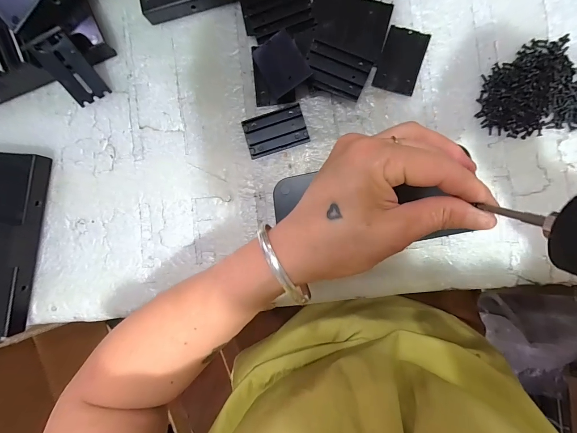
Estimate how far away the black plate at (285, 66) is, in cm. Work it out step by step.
Edges: (264, 42), (296, 87)
True size ≈ 4.7 cm
Size in pixels = √((296 − 264)² + (87 − 42)²) = 55 px
Focal length ≈ 290 px
Distance from the camera = focal length × true size / size in pixels = 290 × 4.7 / 55 = 24.8 cm
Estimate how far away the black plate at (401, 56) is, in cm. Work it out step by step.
Edges: (411, 29), (391, 92)
True size ≈ 5.7 cm
Size in pixels = √((411 − 391)² + (92 − 29)²) = 66 px
Distance from the camera = focal length × true size / size in pixels = 290 × 5.7 / 66 = 25.0 cm
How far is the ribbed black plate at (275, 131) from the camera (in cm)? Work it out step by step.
Edges: (246, 140), (304, 121)
True size ≈ 5.5 cm
Size in pixels = √((304 − 246)² + (140 − 121)²) = 61 px
Distance from the camera = focal length × true size / size in pixels = 290 × 5.5 / 61 = 26.1 cm
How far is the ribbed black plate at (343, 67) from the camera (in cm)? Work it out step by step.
Edges: (306, 56), (366, 80)
True size ≈ 5.4 cm
Size in pixels = √((366 − 306)² + (80 − 56)²) = 65 px
Distance from the camera = focal length × true size / size in pixels = 290 × 5.4 / 65 = 24.1 cm
